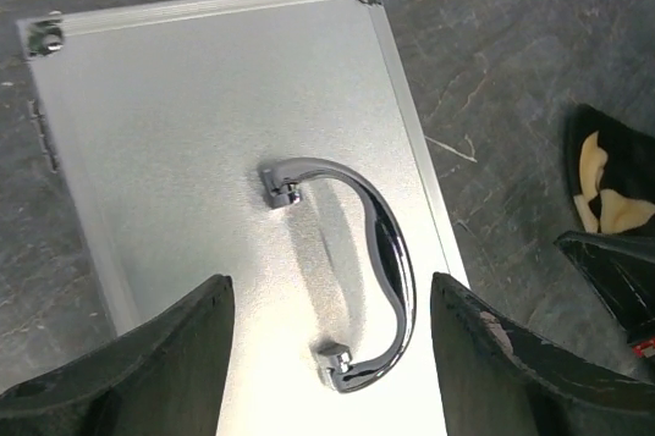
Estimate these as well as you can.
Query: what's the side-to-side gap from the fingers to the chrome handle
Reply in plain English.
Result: Estimate: 8 mm to the right.
